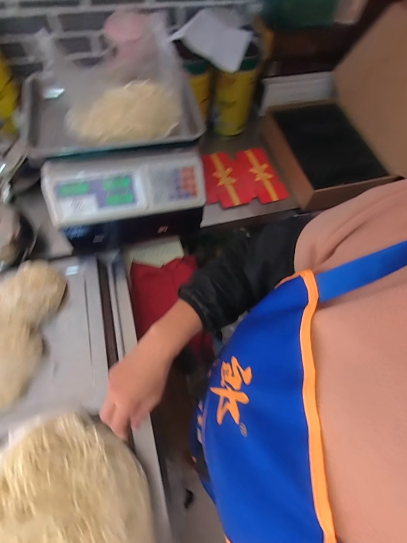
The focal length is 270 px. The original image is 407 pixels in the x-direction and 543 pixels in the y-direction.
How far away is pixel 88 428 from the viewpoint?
1.497ft

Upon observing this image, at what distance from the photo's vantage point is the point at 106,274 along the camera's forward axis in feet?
2.268

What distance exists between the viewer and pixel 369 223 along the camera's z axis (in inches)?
8.53

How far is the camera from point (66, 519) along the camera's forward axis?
0.393 m

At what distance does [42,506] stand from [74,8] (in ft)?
3.877

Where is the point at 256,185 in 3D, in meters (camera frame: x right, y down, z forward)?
(0.161, -0.257, 0.824)

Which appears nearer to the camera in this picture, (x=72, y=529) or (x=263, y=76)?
(x=72, y=529)

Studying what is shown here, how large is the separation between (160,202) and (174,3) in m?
0.732

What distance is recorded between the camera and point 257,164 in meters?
0.862

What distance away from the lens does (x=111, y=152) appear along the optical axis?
55.3 centimetres

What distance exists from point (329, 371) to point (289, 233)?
199mm

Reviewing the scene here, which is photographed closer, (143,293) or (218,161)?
(143,293)

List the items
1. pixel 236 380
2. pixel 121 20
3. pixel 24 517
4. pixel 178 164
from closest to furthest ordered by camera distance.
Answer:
pixel 236 380 < pixel 24 517 < pixel 178 164 < pixel 121 20

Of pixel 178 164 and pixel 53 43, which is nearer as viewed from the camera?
pixel 178 164

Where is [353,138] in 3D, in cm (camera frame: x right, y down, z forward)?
(55.3, -48.8, 101.3)

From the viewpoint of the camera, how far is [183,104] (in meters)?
0.587

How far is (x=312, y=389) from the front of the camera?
199 millimetres

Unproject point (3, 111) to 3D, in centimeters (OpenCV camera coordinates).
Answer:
(-60.1, -47.9, 82.3)

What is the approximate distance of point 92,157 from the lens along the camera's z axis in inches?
21.80

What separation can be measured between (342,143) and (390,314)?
106.1 cm

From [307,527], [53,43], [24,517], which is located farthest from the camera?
[53,43]

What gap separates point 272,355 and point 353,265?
0.103 metres

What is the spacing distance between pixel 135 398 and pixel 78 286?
14.78 inches
